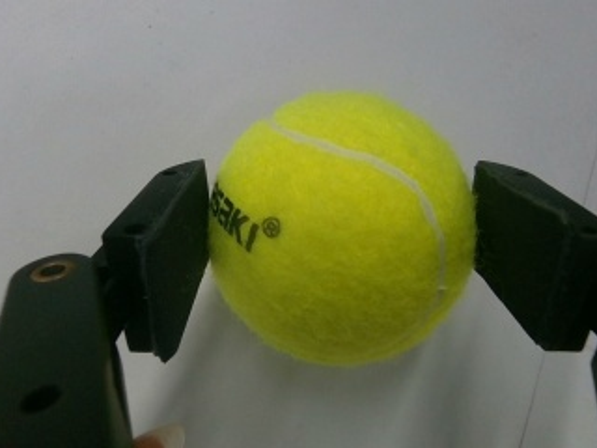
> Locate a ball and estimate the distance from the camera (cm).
342,228, 7 cm
